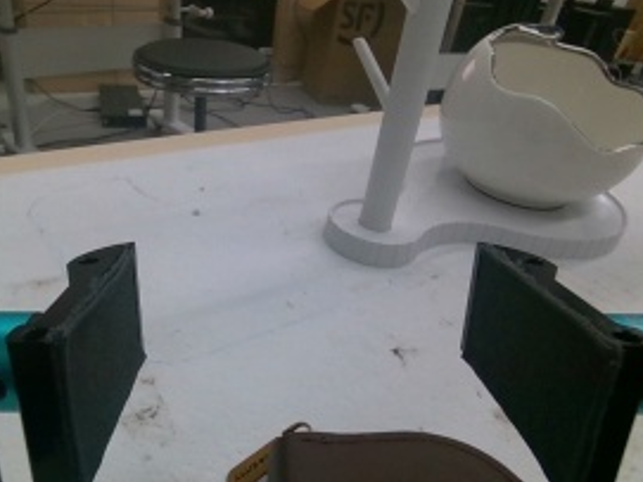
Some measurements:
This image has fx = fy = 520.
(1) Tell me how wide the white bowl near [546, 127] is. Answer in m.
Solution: I'd put it at 0.126 metres.
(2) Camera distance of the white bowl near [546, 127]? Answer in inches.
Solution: Around 11.9 inches.
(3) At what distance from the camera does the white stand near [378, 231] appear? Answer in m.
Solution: Close to 0.308 metres.
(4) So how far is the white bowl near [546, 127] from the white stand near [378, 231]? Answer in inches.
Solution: approx 4.6 inches
